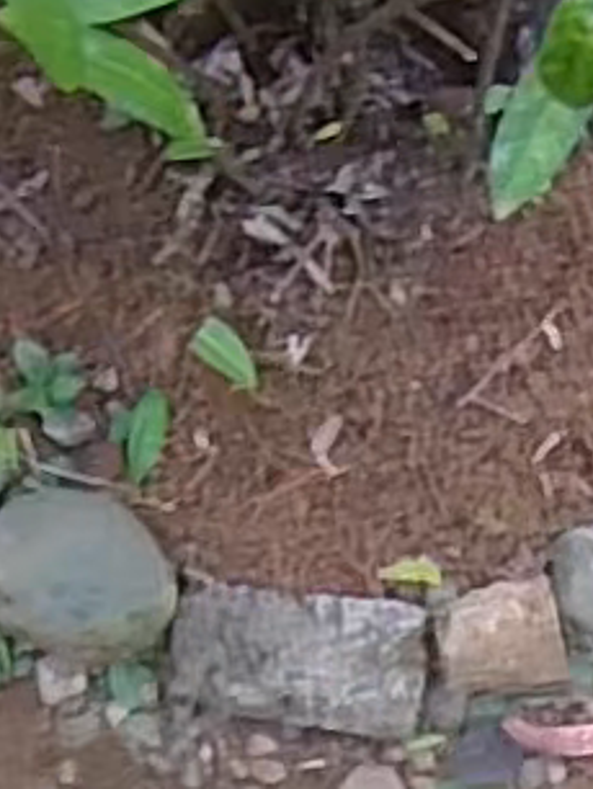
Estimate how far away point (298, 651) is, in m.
0.952
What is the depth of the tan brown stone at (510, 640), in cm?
98.2
